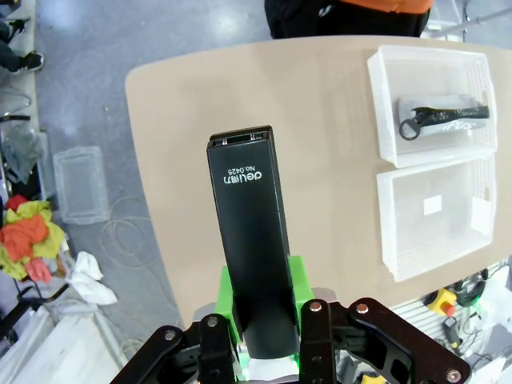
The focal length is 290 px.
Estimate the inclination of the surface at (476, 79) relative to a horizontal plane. 84°
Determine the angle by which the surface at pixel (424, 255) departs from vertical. 7°
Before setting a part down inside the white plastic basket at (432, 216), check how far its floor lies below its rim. 7.0cm
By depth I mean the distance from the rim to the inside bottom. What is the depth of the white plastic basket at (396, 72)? 7.1cm
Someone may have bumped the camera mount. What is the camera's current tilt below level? 78°
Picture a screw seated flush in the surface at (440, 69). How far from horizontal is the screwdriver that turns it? 89°
